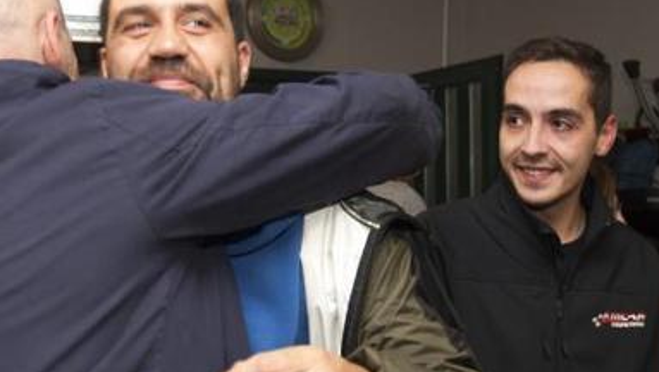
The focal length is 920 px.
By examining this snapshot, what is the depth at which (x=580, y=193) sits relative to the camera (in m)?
1.87

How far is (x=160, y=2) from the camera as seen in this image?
1488 mm

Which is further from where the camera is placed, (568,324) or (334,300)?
(568,324)

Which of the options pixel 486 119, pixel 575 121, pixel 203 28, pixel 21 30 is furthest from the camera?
pixel 486 119

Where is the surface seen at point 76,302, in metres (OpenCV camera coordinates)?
(-0.23, 0.11, 0.84)

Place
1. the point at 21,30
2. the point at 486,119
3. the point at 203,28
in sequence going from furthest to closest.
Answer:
the point at 486,119
the point at 203,28
the point at 21,30

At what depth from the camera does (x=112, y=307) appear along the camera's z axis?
0.85 metres

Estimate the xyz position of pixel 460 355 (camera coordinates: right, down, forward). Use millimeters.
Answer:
(149, 196, 1077)

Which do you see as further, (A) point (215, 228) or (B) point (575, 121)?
(B) point (575, 121)

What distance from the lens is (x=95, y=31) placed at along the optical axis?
4.94m

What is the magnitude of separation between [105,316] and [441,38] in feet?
18.7

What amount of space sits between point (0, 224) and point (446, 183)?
16.3 feet

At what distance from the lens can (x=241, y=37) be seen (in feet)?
5.42

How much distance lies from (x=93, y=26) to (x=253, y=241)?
13.1 feet

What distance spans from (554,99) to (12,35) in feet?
3.59

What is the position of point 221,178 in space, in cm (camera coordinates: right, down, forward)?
(-10, -1, 84)

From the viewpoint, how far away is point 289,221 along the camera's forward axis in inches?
46.1

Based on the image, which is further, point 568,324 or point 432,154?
point 568,324

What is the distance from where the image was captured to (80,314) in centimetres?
84

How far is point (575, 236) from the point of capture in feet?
6.01

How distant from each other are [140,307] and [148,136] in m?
0.16

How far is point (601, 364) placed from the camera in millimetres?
1643

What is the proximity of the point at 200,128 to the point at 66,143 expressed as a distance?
0.13m
